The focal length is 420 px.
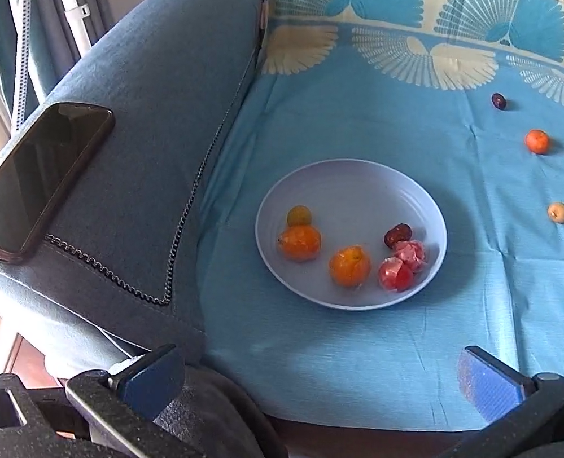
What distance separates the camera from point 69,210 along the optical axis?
292 mm

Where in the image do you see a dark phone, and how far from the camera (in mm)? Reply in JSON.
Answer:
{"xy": [39, 181], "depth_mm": 291}

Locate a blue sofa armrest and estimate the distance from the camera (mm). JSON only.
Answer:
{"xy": [149, 124], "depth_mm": 381}

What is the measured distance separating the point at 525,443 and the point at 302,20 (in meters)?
0.753

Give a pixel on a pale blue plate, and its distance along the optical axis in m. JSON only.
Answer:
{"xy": [352, 175], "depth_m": 0.483}

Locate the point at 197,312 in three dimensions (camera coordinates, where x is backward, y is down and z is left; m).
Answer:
(-0.374, 0.075, 0.078)

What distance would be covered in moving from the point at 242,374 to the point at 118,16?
1.004m

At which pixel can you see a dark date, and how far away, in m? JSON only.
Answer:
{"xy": [397, 234], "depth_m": 0.421}

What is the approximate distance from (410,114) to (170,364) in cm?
54.9

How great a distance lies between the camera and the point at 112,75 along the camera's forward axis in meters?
0.392

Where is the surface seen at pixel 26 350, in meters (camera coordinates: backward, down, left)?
(-0.858, 0.283, 0.629)

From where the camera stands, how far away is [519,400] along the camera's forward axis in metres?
0.086

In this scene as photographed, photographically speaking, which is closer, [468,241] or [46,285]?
[46,285]

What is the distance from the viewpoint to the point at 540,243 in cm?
42.3

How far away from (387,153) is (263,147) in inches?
6.42

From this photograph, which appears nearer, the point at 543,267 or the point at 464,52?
the point at 543,267

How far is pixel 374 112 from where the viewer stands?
1.923ft

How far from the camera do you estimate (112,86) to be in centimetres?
38.2

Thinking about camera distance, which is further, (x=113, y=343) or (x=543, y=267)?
(x=543, y=267)

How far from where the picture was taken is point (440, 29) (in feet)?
2.204

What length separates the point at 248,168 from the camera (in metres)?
0.527

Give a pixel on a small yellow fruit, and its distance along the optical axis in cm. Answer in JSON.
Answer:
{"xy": [299, 215], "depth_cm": 44.1}

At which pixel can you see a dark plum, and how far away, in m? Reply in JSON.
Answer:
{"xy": [499, 100], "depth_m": 0.572}
